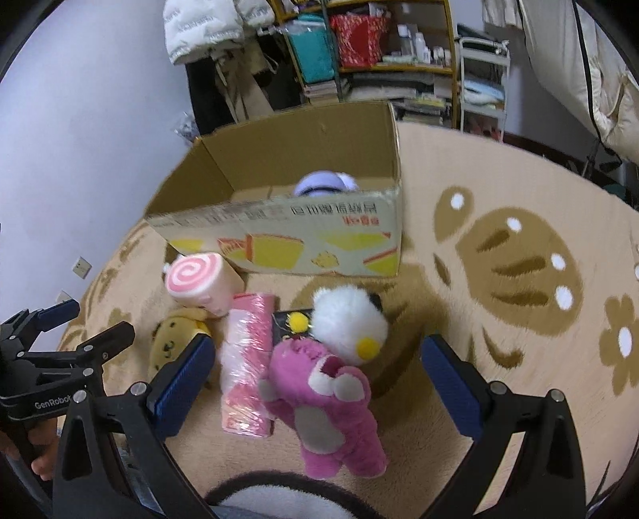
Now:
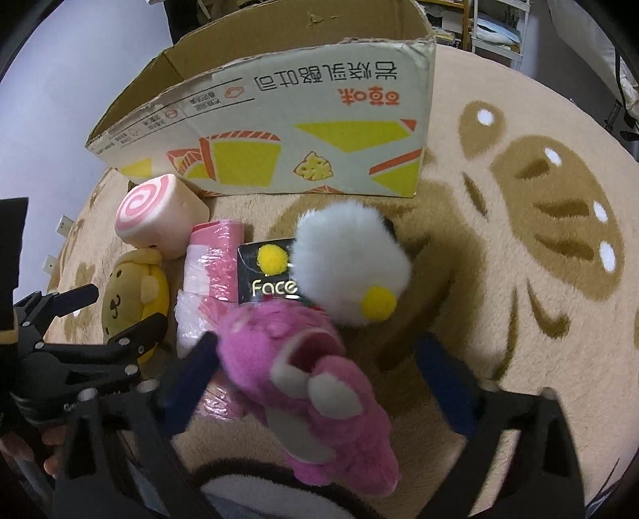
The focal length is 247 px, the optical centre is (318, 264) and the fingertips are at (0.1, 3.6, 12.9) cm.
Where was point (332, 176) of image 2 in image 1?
[338, 265]
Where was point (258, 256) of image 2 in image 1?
[288, 320]
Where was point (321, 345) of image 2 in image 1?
[340, 363]
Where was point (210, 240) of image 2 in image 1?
[249, 307]
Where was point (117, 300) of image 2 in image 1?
[171, 345]
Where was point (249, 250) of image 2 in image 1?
[280, 315]
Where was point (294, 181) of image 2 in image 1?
[310, 267]
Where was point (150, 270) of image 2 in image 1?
[198, 324]
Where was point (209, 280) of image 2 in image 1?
[249, 335]
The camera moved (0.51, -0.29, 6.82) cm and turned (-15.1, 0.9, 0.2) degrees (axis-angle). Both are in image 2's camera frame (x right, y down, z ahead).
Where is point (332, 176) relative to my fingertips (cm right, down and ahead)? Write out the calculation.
In image 1: (338, 265)
Lens distortion: too large to triangulate
Estimated depth: about 14.3 cm
Right of the camera: about 0.9 cm
Down from the camera: about -5.4 cm
Offset = (right, down, depth) - fingertips = (0.9, -5.4, 14.3) - (0.1, 3.6, 12.9) = (0.8, -9.0, 1.4) cm
Would the fingertips close on that exact spot? no
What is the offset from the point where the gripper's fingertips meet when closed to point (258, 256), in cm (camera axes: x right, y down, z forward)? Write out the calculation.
In image 1: (288, 320)
Lens distortion: small
With the camera's turn undone = (288, 320) rotated by (15.1, -0.9, -0.2) degrees = (285, 254)
Disparity in x = 285 - 258 = 27 px
Pixels from centre = 285 - 318 = -33 px
Depth = (focal length * move right - pixels from centre * move ahead) / disparity = (247 * 0.51 - (-33) * 6.82) / 27 = (125.97 - (-225.06)) / 27 = 351.03 / 27 = 13.0 cm
Right of the camera = (x - centre x) * depth / focal length = (258 - 318) * 13.0 / 247 = -3.2 cm
Down from the camera = (y - centre y) * depth / focal length = (256 - 264) * 13.0 / 247 = -0.4 cm
Offset = (right, down, depth) - fingertips = (-3.2, -0.4, 13.0) - (0.1, 3.6, 12.9) = (-3.3, -4.0, 0.1) cm
Would the fingertips close on that exact spot? no
